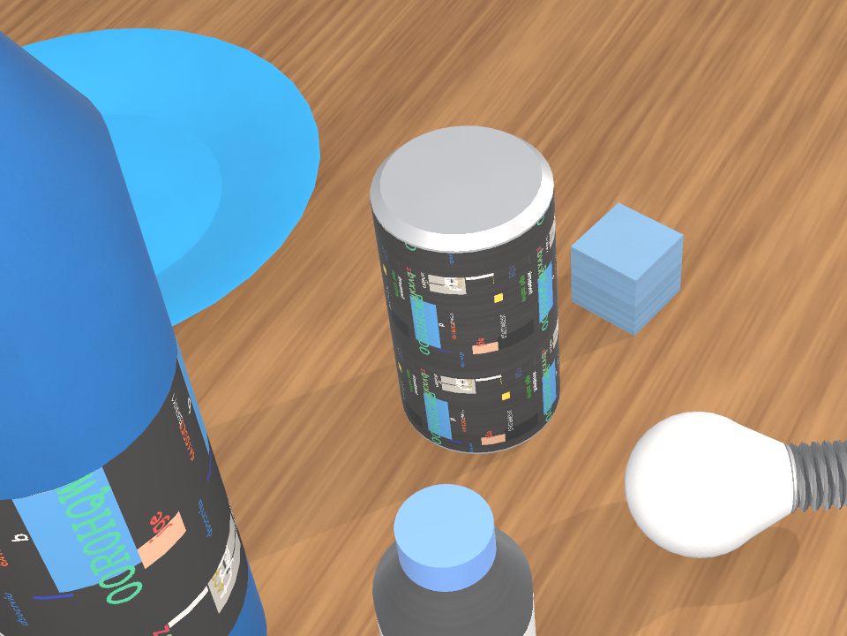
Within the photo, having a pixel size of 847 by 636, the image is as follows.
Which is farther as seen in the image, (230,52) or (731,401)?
(230,52)

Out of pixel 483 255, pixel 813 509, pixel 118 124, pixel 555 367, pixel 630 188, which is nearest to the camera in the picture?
pixel 483 255

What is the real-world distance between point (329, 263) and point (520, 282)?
0.171m

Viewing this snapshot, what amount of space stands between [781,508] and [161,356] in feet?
0.777

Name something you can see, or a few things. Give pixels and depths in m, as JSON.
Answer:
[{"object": "can", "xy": [470, 285], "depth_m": 0.499}, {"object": "block", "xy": [626, 268], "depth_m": 0.591}]

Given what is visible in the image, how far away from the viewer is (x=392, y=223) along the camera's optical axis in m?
0.497

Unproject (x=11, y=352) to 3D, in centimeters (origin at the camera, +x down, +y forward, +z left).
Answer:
(0.8, 34.7, 10.1)

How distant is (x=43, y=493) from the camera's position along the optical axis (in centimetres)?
38.5

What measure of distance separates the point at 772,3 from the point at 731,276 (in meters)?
0.208

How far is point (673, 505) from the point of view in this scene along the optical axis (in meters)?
0.500

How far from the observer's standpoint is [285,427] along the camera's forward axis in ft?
1.947

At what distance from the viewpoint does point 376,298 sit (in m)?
0.640

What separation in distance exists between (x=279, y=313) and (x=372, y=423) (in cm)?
8.0

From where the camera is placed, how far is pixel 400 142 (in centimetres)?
71.2

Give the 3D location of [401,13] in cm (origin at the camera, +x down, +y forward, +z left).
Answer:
(-16.8, 78.8, 1.2)

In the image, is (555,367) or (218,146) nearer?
(555,367)

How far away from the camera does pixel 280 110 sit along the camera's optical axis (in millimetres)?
710

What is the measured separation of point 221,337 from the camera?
632 mm
